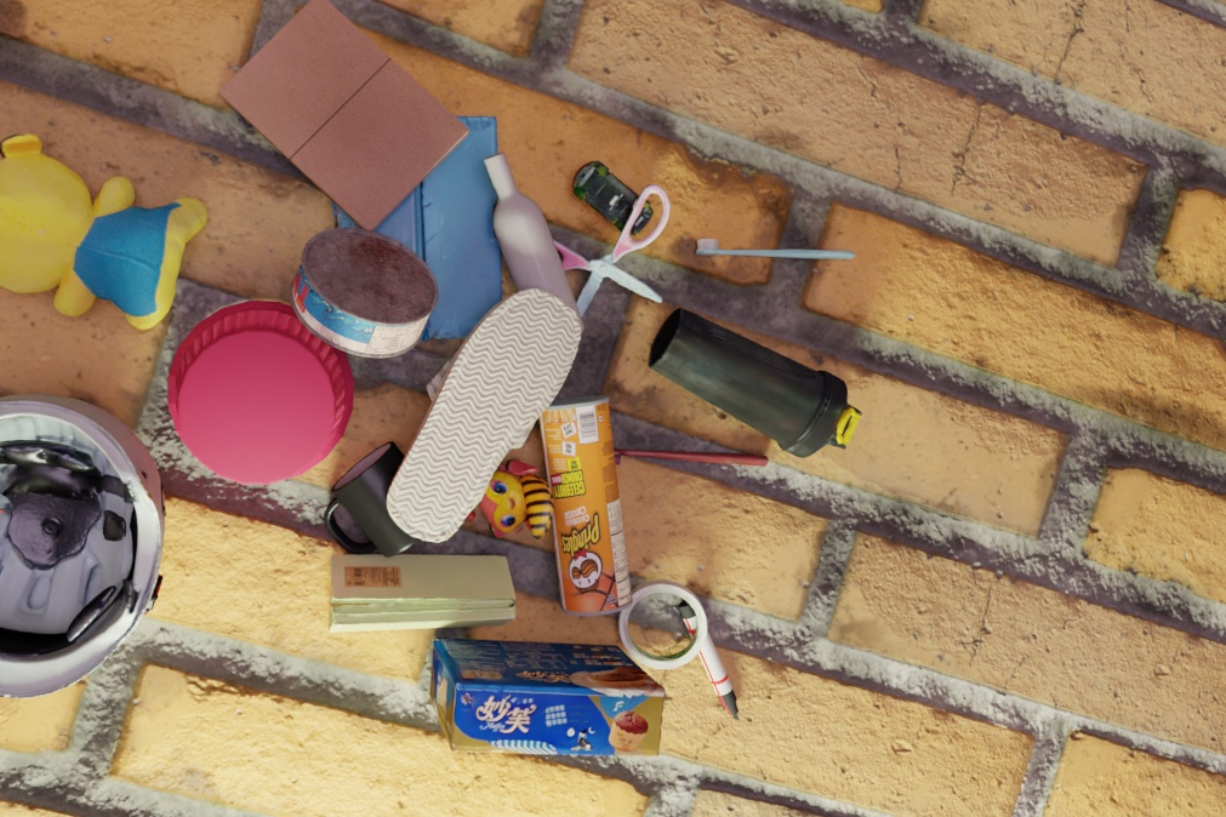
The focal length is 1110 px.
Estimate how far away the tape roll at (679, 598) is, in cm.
118.6
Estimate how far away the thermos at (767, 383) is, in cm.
116.3
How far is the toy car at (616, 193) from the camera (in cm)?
115.1
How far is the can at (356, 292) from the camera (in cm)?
102.5
